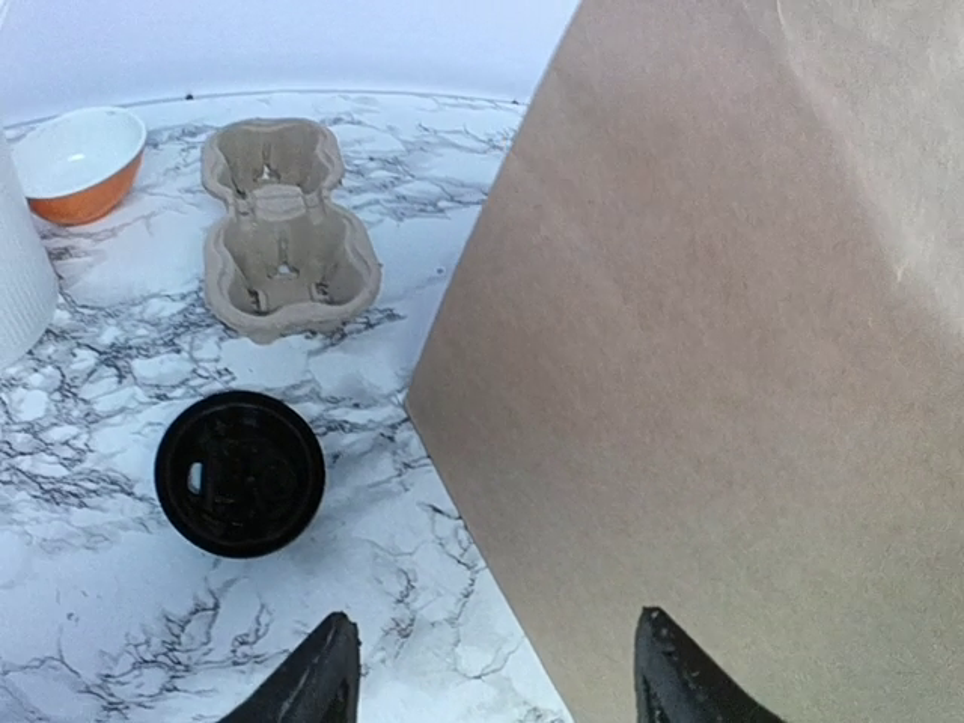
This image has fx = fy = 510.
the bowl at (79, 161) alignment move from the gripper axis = Left 33 centimeters, up 12 centimeters
